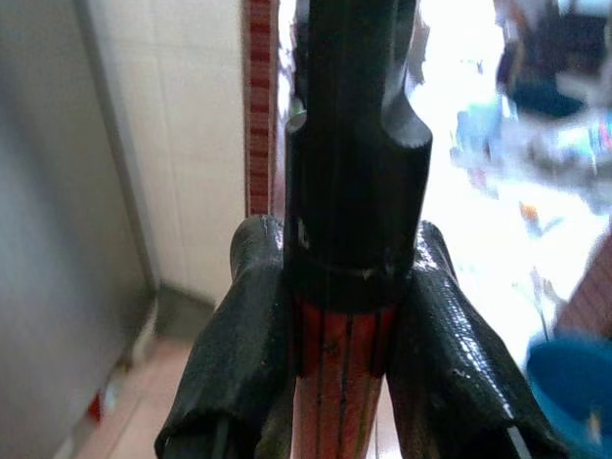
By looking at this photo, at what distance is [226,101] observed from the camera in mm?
836

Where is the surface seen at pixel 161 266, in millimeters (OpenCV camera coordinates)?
(-409, 104, 1141)

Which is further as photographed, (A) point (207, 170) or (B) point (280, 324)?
(A) point (207, 170)

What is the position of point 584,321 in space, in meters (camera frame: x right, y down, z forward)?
(0.768, 0.255, 1.098)

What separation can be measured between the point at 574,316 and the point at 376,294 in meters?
1.345

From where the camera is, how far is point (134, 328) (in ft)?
3.366

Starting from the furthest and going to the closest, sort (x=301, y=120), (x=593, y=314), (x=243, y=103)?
(x=593, y=314) > (x=243, y=103) > (x=301, y=120)

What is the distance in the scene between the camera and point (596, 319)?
3.433 ft

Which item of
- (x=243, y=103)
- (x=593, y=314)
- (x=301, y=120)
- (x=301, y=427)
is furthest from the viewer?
(x=593, y=314)

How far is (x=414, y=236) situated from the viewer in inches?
2.55

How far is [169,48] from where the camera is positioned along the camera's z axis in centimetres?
80.1

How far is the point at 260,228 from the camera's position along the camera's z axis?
94 millimetres

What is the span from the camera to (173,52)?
805mm

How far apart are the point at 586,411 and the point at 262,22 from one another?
1085 mm

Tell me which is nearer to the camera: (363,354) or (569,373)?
(363,354)

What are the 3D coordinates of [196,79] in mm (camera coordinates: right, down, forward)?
(-224, -308, 825)

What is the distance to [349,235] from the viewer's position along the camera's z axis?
0.062 metres

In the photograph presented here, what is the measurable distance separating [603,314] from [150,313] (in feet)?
3.917

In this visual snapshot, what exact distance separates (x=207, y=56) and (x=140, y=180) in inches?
14.66

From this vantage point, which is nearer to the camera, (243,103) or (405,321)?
(405,321)

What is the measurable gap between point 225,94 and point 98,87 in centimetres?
27.7

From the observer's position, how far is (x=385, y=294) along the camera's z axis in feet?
0.224

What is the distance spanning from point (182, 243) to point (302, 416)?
1043 mm
